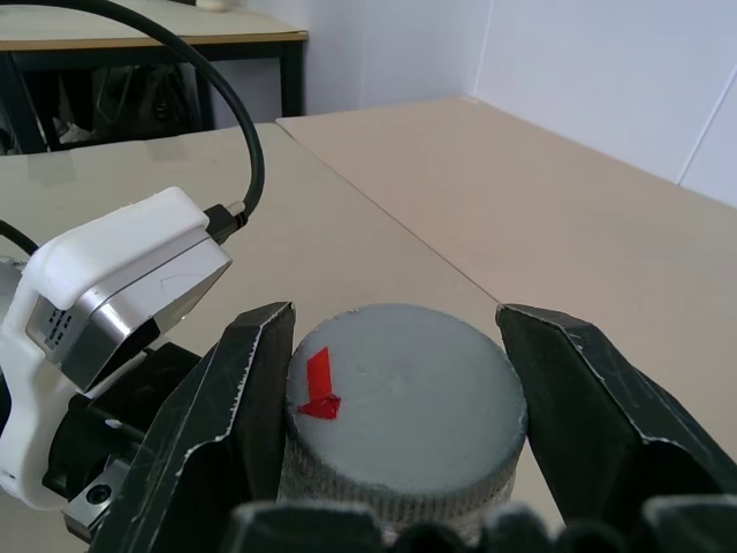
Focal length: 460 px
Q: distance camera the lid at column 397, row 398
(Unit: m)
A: I'd say 0.081 m.
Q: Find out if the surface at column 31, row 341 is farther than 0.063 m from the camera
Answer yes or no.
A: Yes
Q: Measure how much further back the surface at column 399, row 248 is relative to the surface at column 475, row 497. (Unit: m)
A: by 0.340 m
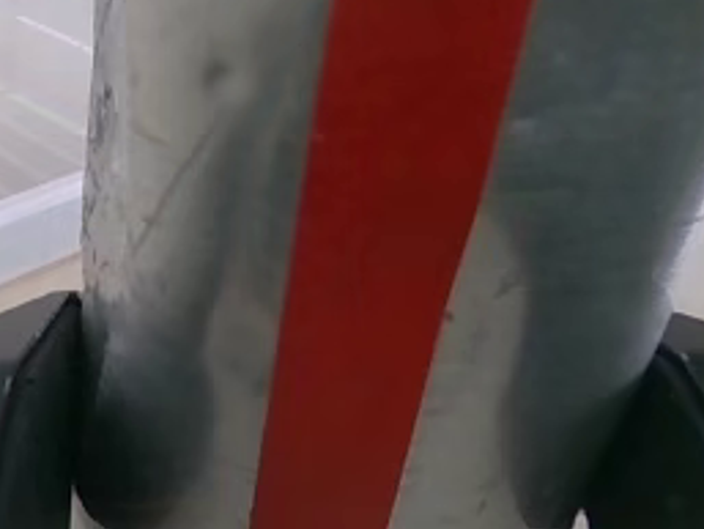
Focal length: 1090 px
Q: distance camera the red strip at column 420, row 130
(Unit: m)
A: I'd say 0.062 m.
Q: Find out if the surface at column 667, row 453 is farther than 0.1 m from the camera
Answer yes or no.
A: No
